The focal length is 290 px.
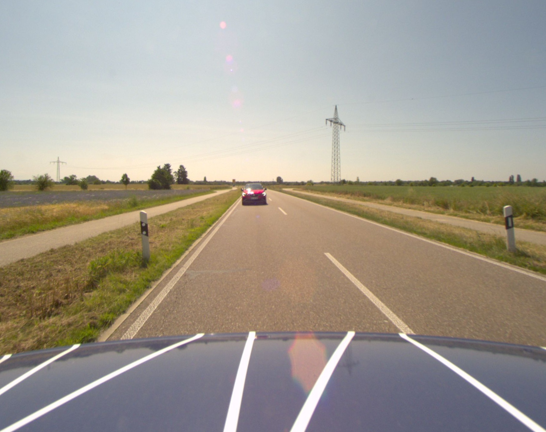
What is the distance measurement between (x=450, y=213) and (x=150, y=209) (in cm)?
1928

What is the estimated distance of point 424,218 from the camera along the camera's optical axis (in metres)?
15.7

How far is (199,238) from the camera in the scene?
8.93 metres

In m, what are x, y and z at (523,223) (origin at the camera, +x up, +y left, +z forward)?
(-0.24, -10.29, 12.97)

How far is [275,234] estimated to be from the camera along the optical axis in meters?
9.53

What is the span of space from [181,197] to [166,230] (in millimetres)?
22976

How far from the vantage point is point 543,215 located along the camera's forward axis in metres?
12.6

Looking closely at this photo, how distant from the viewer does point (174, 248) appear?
746 cm

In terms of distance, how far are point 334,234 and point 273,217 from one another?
193 inches

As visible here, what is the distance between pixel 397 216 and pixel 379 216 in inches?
73.9

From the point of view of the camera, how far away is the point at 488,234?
11.1m

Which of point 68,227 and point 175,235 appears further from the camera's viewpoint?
point 68,227

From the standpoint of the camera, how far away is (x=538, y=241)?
9.89 m

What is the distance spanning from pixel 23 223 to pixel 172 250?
8.08 meters

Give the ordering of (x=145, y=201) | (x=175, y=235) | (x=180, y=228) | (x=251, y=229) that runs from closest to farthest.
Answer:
(x=175, y=235) → (x=251, y=229) → (x=180, y=228) → (x=145, y=201)

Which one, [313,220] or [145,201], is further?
[145,201]

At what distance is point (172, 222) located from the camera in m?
13.6

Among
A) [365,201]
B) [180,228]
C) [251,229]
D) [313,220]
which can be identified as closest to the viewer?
[251,229]

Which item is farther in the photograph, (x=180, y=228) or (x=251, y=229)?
(x=180, y=228)

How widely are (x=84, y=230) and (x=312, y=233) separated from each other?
356 inches

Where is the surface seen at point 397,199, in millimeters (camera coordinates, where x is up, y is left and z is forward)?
(1492, -10247, 25096)

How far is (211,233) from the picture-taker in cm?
1015

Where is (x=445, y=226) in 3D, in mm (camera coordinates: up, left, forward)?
(-351, -6664, 12061)
